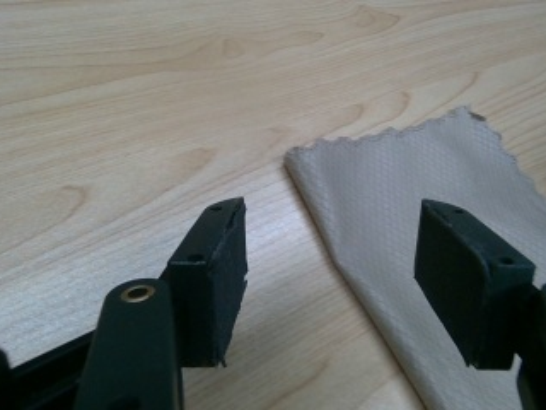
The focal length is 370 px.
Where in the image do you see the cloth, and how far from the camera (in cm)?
(410,180), 17.0 cm

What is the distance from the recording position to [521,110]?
0.715 ft

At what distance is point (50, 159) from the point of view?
0.143 metres

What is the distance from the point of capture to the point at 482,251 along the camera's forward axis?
70 millimetres

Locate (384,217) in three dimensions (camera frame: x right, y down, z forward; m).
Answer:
(0.048, 0.006, 0.157)

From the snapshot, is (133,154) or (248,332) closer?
(248,332)

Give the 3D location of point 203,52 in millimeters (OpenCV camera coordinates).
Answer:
(-35, -77, 189)

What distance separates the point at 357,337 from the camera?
0.129 meters

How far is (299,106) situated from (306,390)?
126 mm

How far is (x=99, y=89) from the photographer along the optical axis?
0.539 ft

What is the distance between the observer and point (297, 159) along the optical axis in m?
0.163

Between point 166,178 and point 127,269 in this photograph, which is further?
point 166,178

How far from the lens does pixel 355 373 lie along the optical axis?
123mm

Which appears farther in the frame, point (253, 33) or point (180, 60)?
point (253, 33)

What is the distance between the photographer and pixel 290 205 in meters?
0.152

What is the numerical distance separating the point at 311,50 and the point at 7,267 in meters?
0.173

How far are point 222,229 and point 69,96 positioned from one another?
11.8cm

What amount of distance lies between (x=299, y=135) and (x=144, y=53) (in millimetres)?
84
